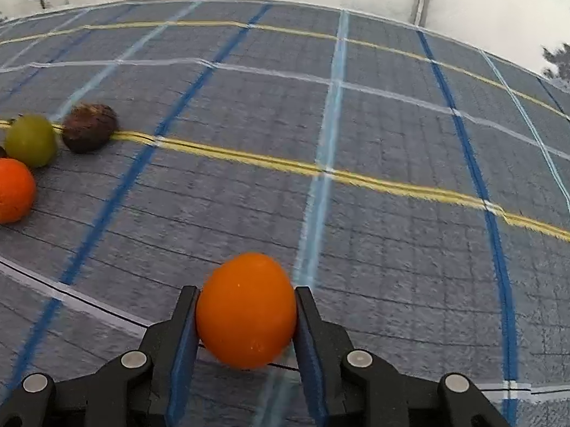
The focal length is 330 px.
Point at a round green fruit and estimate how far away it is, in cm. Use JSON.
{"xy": [31, 140], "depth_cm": 17.1}
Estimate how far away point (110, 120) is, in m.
0.194
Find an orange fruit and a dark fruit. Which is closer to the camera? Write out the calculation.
Orange fruit: pixel (245, 308), depth ≈ 9.7 cm
Dark fruit: pixel (88, 127), depth ≈ 18.6 cm
Depths: 9.7 < 18.6
Closer to the camera: orange fruit
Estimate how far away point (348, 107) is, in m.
0.225
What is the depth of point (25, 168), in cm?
16.1
